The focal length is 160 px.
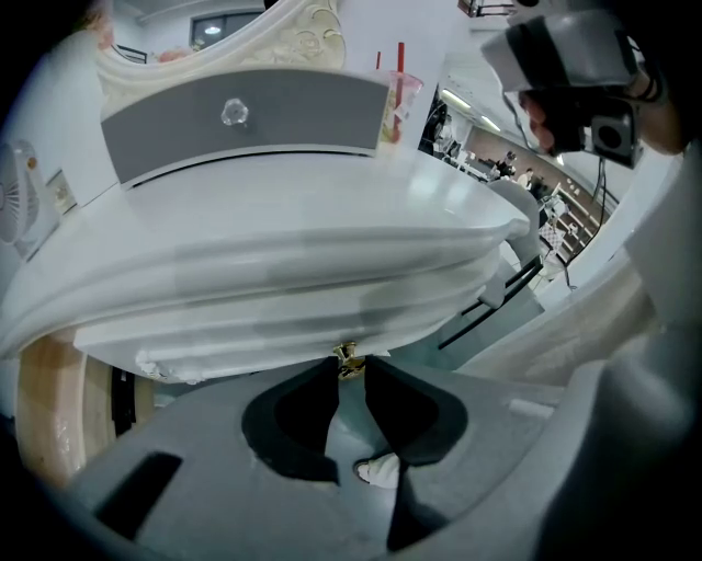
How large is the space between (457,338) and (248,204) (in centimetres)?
96.5

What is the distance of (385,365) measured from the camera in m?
0.083

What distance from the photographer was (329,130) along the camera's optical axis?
4.34 inches

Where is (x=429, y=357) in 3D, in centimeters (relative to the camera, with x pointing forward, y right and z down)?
(77.5, 40.9, 42.7)

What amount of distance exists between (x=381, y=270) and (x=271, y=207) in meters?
0.058

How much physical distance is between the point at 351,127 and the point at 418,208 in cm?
9.8

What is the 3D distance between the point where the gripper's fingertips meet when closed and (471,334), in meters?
1.129

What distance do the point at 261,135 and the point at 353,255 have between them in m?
0.127

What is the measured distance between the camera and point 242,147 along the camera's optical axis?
3.73 inches

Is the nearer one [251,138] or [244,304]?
[244,304]

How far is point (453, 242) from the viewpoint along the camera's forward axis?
0.075 m

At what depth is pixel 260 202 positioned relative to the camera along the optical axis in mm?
62

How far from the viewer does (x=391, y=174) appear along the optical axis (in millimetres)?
118

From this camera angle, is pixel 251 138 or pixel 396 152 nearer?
pixel 251 138

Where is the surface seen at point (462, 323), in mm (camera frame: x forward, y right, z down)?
(929, 711, 302)

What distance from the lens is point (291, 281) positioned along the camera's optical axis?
2.52 inches

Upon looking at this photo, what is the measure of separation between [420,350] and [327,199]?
918 millimetres

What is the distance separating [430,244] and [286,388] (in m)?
0.089

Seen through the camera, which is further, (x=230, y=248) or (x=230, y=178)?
(x=230, y=178)

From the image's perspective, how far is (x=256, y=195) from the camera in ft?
0.215

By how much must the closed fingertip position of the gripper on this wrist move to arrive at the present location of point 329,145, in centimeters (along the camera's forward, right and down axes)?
(1.0, -2.7, -16.7)

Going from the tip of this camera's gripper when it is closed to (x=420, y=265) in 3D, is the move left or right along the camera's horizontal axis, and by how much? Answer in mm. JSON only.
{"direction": "right", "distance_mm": 32}

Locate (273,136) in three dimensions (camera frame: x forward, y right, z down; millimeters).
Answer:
(98, -60, -109)

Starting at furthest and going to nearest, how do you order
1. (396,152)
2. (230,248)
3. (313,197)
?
1. (396,152)
2. (313,197)
3. (230,248)

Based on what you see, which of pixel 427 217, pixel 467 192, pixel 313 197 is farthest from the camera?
pixel 467 192

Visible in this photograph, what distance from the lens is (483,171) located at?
10.814 feet

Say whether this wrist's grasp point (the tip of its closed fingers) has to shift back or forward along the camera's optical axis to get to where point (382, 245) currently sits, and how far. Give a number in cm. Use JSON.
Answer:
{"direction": "back", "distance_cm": 4.7}
